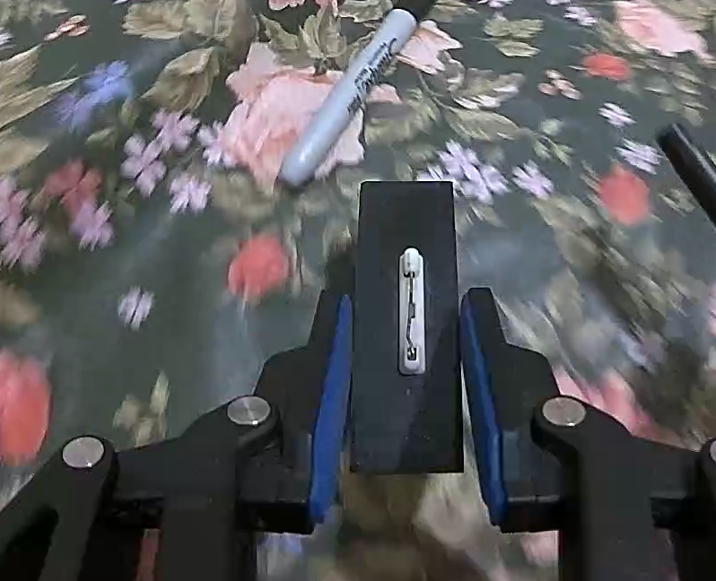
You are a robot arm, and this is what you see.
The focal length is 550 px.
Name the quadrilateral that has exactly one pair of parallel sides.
A trapezoid (or trapezium)
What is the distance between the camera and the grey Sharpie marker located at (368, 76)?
approximately 0.179 m
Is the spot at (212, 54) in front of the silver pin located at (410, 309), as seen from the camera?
nope
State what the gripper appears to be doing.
The gripper seems to be grasping or releasing a black rectangular object between its jaws.
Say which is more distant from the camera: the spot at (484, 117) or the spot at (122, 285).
the spot at (484, 117)
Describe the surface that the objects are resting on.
It is a dark green covering printed with pink, red and purple flowers and leaves.
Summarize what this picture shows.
A black gripper with blue pads has its jaws around a black rectangular object with a pin fastener on it, above a floral surface with a marker lying nearby.
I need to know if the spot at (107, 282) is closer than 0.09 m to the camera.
nope
